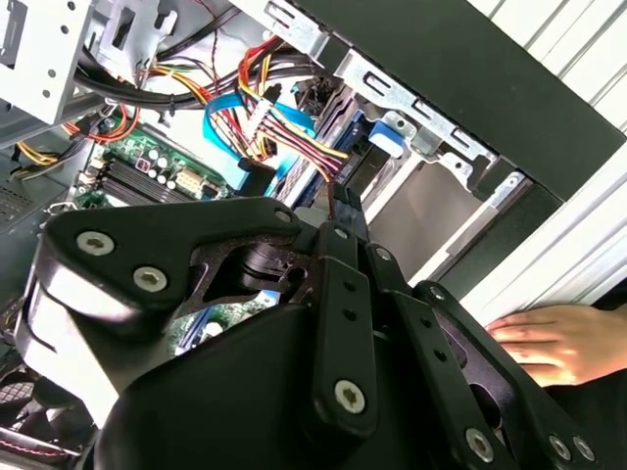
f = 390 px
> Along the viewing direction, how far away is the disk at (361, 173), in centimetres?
around 19.8 centimetres
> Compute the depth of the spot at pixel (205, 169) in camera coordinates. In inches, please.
around 13.6 inches
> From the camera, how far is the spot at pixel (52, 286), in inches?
around 2.7 inches
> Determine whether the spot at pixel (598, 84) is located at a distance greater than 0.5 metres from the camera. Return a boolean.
false
